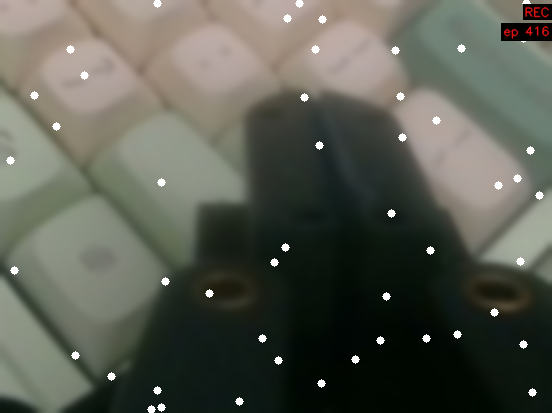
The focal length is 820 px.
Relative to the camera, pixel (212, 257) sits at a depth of 8.5 centimeters.
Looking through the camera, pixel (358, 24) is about 14.4 centimeters away.
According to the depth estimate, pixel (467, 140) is 13.6 centimeters from the camera.
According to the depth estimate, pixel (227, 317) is 7.0 centimeters from the camera.
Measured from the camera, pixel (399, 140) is 9.5 centimeters away.
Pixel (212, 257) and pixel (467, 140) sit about 6.6 centimeters from each other.
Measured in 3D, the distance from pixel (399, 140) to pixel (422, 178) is 0.7 centimeters.
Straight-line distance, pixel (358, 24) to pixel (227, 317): 8.7 centimeters.
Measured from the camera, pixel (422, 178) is 9.0 centimeters away.
